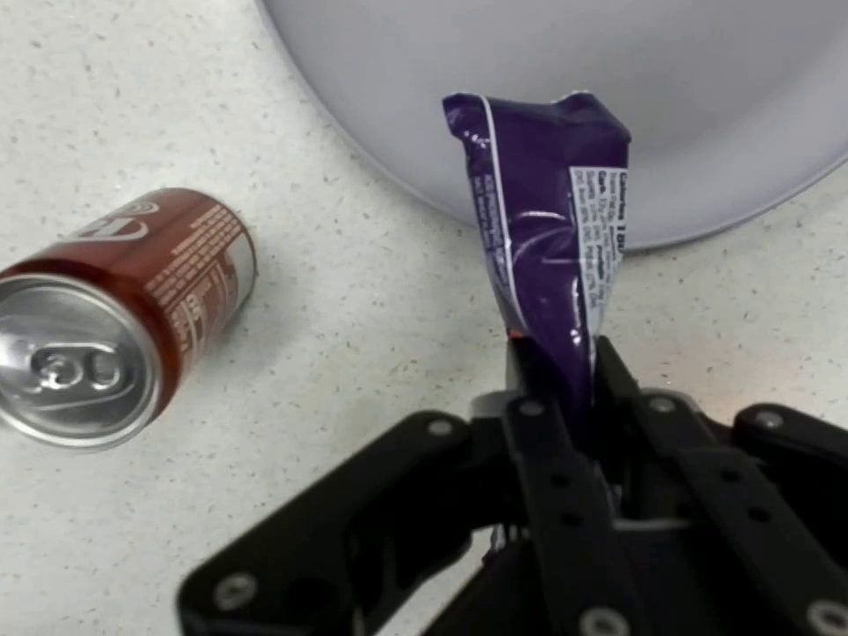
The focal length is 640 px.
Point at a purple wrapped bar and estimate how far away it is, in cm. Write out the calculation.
Pixel: (540, 204)
Opposite edges: (488, 264), (624, 225)
Apparent span = sqrt((624 - 488)^2 + (264 - 225)^2) = 141 px
Actual span: about 3.3 cm
Distance = focal length * actual span / apparent span = 640 * 3.3 / 141 = 15.0 cm
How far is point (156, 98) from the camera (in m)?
0.246
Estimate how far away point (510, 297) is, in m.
0.147
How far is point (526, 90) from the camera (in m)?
0.244
